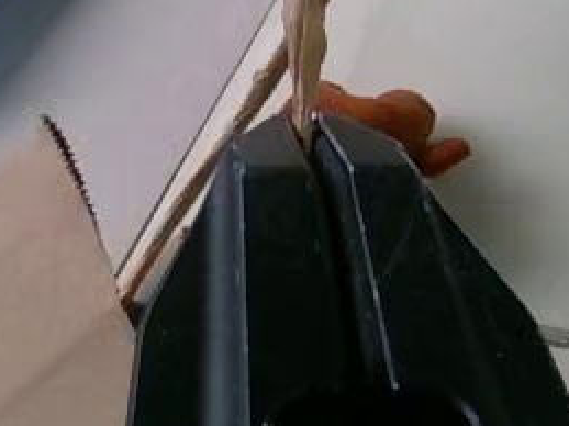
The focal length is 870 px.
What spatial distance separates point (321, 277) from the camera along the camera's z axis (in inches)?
2.66

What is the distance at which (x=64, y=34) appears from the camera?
0.448m

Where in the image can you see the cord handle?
(306,1)

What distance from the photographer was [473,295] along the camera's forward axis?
68 millimetres

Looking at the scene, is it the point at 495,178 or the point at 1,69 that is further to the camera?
the point at 1,69

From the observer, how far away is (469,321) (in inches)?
2.60

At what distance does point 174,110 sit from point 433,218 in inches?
13.14

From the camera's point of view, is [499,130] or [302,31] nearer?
[302,31]

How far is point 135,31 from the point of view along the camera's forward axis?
44.3 cm

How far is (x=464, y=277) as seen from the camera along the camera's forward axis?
2.72 inches

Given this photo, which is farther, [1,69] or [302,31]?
[1,69]

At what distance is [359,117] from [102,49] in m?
0.170

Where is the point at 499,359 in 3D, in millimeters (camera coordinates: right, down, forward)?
(15, 10, 65)

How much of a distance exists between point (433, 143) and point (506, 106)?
0.060 meters

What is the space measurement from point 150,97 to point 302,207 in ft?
1.124

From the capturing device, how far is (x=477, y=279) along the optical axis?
69mm

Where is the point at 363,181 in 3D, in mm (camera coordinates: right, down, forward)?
(7, -3, 75)

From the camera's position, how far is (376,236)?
0.070 m
